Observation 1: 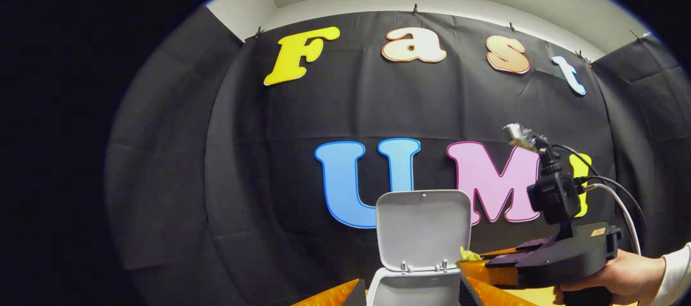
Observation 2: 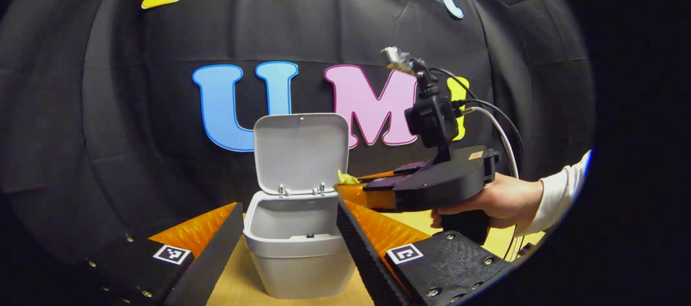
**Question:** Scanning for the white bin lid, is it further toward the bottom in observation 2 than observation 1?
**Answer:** No.

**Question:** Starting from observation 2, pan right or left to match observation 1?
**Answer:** Left.

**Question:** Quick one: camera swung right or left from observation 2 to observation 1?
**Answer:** Left.

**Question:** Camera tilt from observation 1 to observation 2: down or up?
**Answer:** Down.

